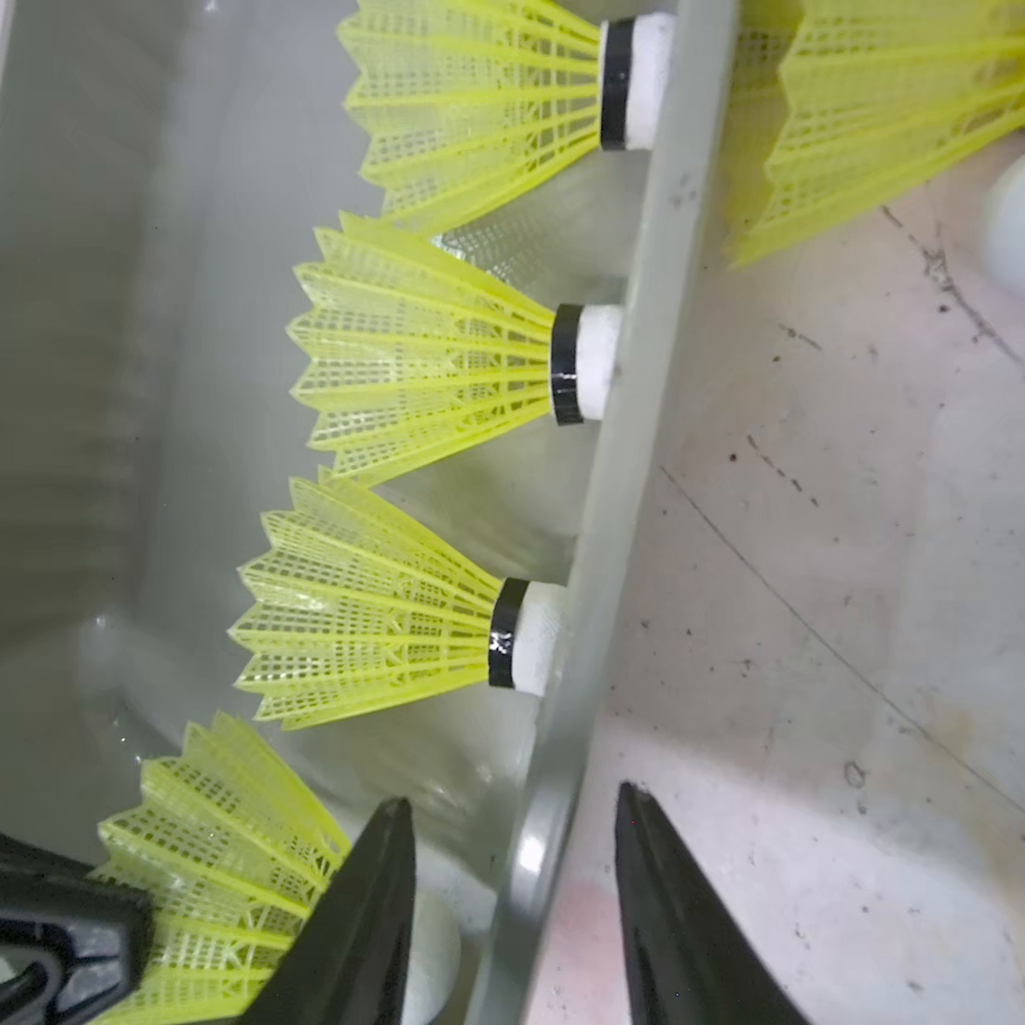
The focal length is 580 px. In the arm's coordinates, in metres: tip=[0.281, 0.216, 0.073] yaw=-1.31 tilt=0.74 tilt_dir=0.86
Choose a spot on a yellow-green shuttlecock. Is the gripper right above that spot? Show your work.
Yellow-green shuttlecock: at (376, 624)
Going straight down, the gripper lands at: (511, 828)
Error right in the picture ≈ -0.043 m
Error up in the picture ≈ 0.029 m
Picture right, in the arm's axes = (cos(yaw), sin(yaw)) = (cos(-1.31), sin(-1.31)) = (0.258, -0.966)
Picture up, in the arm's axes = (-sin(yaw), cos(yaw)) = (0.966, 0.258)
Move = error right × picture right + error up × picture up = -0.043 × (0.258, -0.966) + 0.029 × (0.966, 0.258) = (0.017, 0.049) m
Target = tip + move = (0.281, 0.216) + (0.017, 0.049) = (0.298, 0.265) m
Length of the move = √(0.017² + 0.049²) = 0.052 m
Lined up (within 0.02 m)? 0.052 ≥ 0.02, so no
